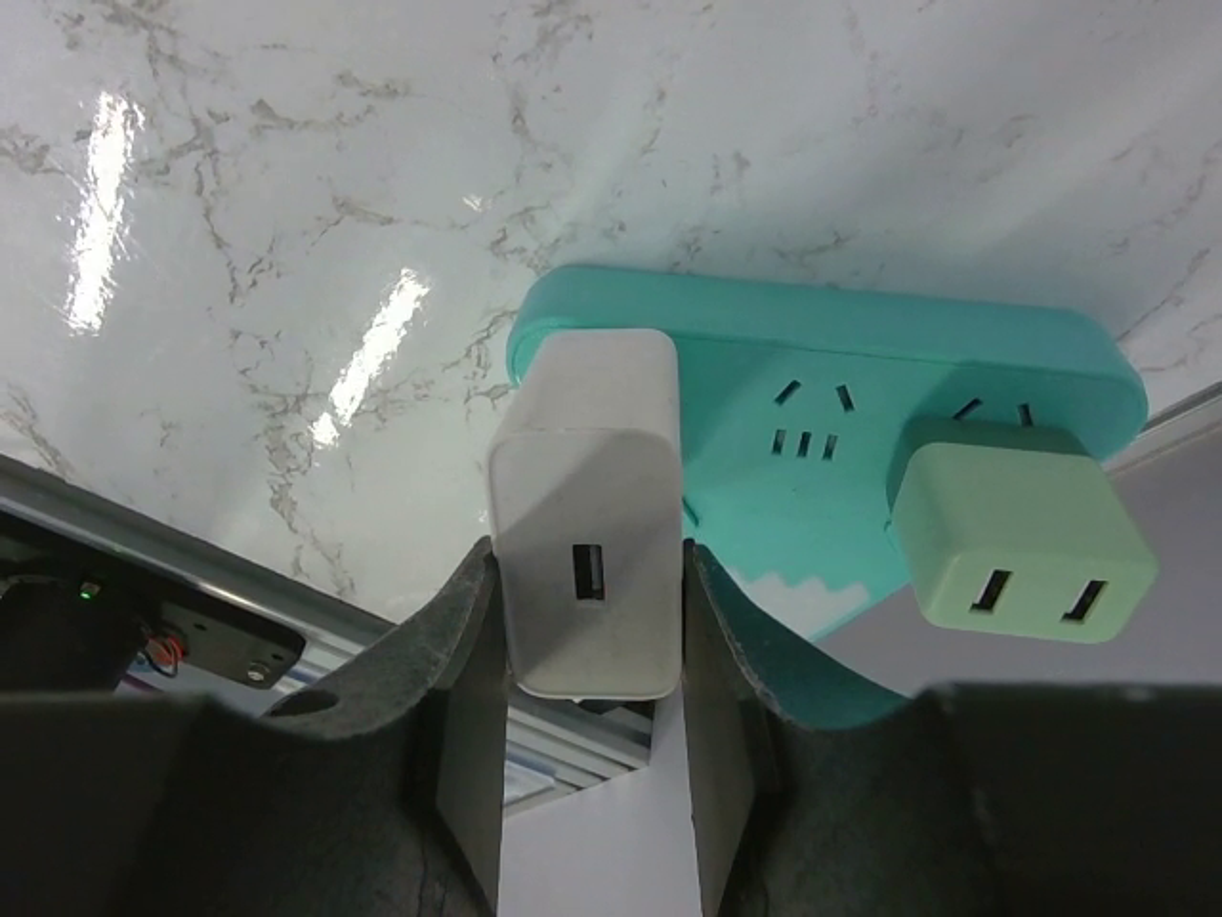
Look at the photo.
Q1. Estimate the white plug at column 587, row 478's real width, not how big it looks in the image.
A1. 3.0 cm

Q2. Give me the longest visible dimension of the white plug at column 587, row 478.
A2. 7.1 cm

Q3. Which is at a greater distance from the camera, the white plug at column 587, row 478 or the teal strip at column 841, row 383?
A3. the teal strip

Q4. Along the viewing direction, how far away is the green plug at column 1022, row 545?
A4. 14.3 cm

